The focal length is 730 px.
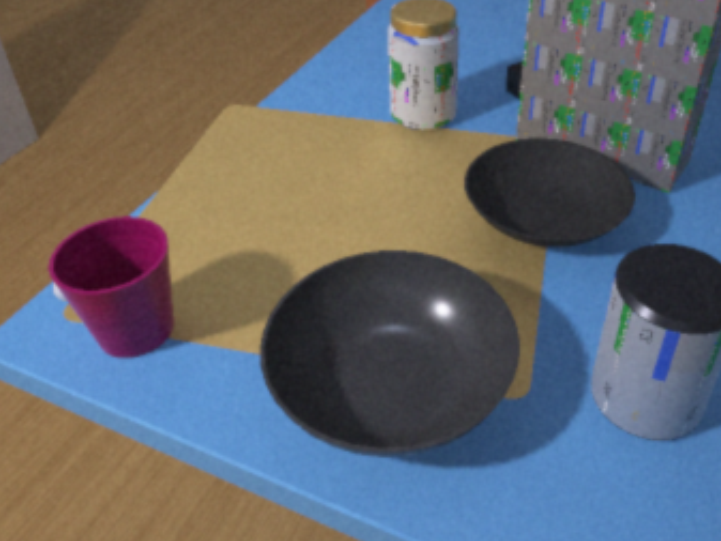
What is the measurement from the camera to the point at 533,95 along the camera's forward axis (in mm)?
678

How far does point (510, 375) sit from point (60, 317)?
1.136 feet

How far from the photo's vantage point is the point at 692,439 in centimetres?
47.4

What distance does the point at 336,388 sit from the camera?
515 mm

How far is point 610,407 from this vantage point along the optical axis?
18.71 inches

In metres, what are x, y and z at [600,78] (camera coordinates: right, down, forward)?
(0.212, -0.169, 0.624)

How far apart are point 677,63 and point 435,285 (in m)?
0.273

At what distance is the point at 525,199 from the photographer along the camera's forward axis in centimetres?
65.1

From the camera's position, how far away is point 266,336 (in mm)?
496

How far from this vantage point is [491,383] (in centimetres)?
48.6

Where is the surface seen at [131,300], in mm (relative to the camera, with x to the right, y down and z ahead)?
(-151, 19, 504)

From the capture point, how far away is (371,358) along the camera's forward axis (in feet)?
1.746

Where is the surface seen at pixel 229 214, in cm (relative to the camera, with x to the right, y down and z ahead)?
(-11.6, -5.0, 66.4)

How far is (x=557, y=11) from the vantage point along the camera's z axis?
24.03 inches
